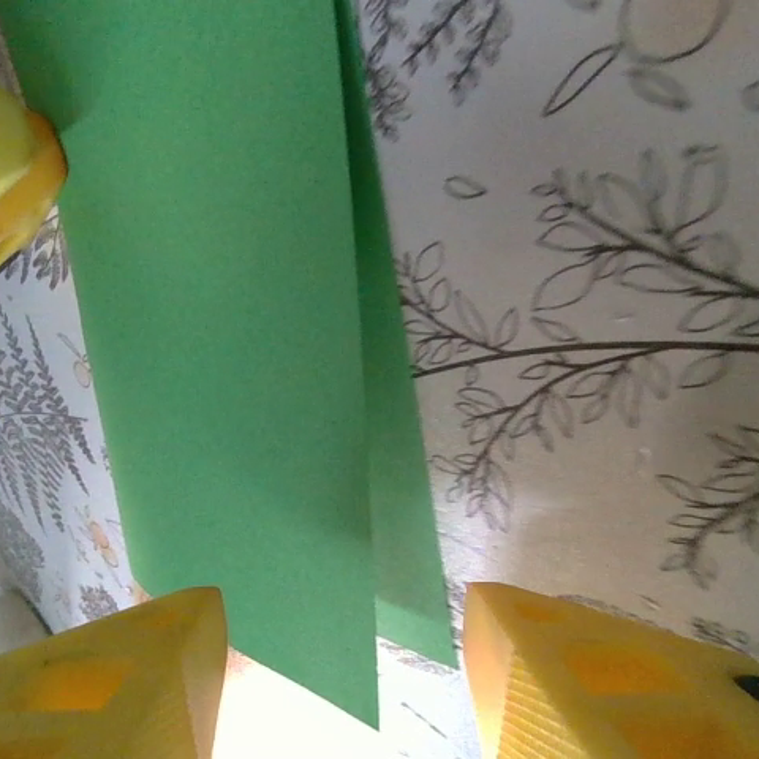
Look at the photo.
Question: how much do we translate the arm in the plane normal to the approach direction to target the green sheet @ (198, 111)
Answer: 2.5 centimeters left, then 6.9 centimeters up

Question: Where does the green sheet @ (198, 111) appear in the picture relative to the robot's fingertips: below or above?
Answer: above

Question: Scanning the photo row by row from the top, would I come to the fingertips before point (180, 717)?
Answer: yes

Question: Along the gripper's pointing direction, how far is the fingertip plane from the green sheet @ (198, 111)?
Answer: about 4.5 centimeters

